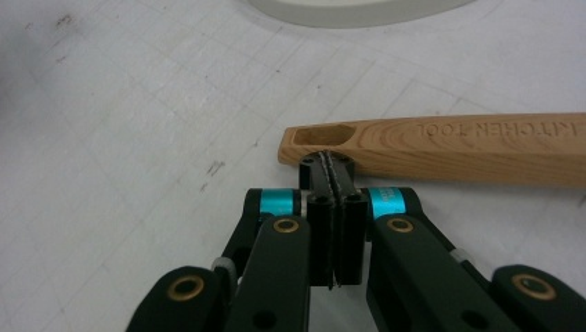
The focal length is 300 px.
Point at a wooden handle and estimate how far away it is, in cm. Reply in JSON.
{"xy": [524, 148], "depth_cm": 8.2}
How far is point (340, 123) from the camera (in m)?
0.097
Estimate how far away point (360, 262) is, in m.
0.074
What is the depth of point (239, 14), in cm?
17.6
